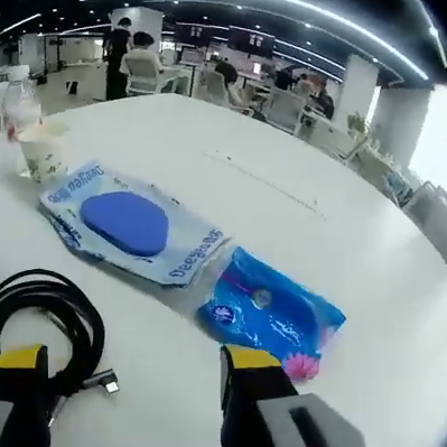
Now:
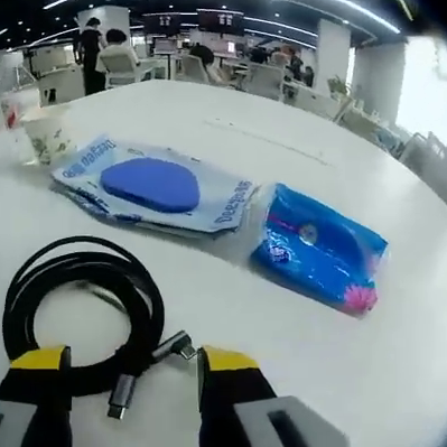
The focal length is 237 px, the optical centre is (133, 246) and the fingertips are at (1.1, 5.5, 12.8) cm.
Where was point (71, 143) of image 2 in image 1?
[61, 166]
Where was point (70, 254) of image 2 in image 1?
[34, 282]
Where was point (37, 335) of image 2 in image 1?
[2, 347]
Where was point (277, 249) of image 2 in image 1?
[223, 309]
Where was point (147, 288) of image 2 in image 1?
[92, 322]
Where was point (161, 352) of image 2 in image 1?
[91, 382]
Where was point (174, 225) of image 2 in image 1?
[131, 271]
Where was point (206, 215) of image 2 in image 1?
[165, 265]
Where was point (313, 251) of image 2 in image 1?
[262, 316]
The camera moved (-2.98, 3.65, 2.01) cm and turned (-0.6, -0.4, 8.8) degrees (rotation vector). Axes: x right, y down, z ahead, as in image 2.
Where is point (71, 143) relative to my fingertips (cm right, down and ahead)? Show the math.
Same point in image 1: (61, 166)
Lens distortion: too large to triangulate
Depth ≈ 27.6 cm
Right of the camera ≈ -8.0 cm
Down from the camera ≈ -13.2 cm
Offset = (right, down, depth) - fingertips = (-8.0, -13.2, 27.6) - (1.1, 5.5, 12.8) = (-9.1, -18.7, 14.8) cm
Between the fingers? no
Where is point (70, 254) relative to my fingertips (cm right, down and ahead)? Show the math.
Same point in image 1: (34, 282)
Lens distortion: too large to triangulate
Depth ≈ 17.9 cm
Right of the camera = (x - centre x) × depth / focal length = (70 - 133) × 17.9 / 237 = -4.8 cm
Down from the camera = (y - centre y) × depth / focal length = (254 - 246) × 17.9 / 237 = 0.6 cm
Offset = (right, down, depth) - fingertips = (-4.8, 0.6, 17.9) - (1.1, 5.5, 12.8) = (-5.9, -4.9, 5.1) cm
Between the fingers? no
